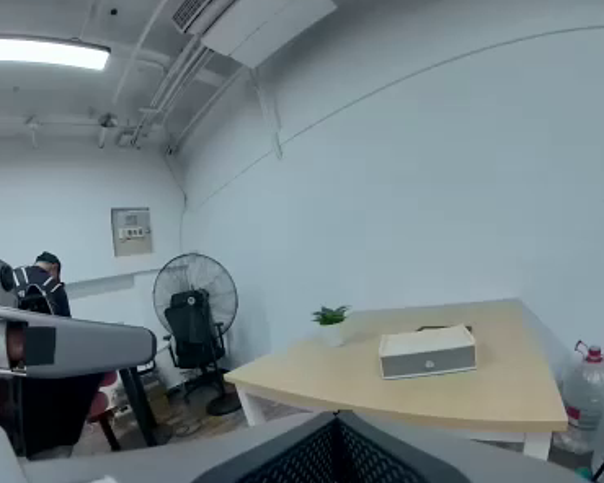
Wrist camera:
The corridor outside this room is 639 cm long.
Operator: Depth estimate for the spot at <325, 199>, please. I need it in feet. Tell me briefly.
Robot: About 5.7 ft from the camera.
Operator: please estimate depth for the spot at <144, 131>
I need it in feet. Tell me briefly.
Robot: Roughly 8.8 ft.
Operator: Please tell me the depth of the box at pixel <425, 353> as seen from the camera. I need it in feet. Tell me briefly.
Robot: Around 1.7 ft.
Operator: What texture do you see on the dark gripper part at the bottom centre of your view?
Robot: It has a mesh-like pattern of many small repeated openings.
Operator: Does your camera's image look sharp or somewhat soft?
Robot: The image looks somewhat soft, with little fine detail.
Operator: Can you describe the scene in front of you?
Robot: You are facing a light wood-coloured table with a small potted plant and a box on it, set against a pale wall. A large fan and a black office chair stand in the corner, and a person in dark clothing and a cap is at the left. Pipes and a bright light run along the ceiling, and a large clear bottle stands at the right.
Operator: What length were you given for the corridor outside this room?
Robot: The corridor outside this room is 639 cm long.
